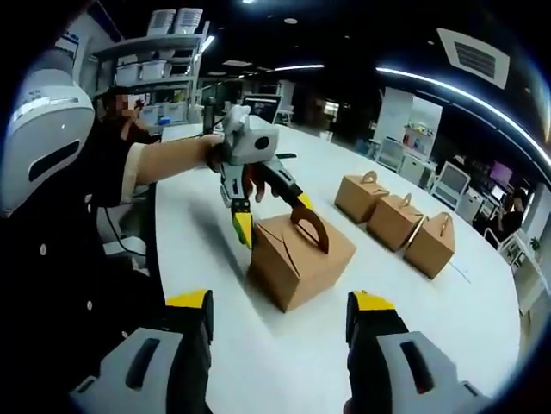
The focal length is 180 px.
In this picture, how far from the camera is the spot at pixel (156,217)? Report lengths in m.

0.312 m

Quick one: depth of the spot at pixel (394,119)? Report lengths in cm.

398.9 cm

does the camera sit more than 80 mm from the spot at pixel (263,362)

yes

